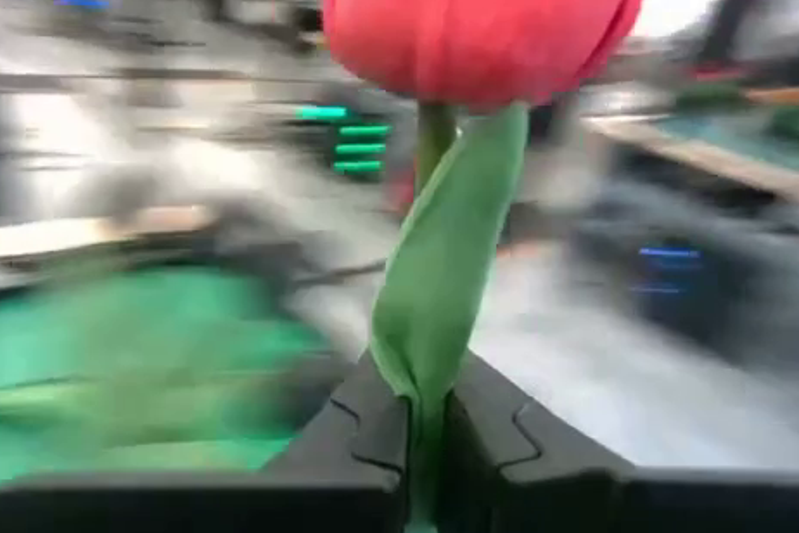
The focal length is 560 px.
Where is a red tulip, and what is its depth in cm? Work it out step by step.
Location: (479, 30)
Opposite edges: (325, 30), (628, 30)
Span in pixels = 628 − 325 = 303 px
Actual span ≈ 4.4 cm
Depth = focal length × actual span / span in pixels = 560 × 4.4 / 303 = 8.1 cm
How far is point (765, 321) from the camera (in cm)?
245.0
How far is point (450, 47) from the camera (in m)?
0.078
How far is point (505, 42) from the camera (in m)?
0.077
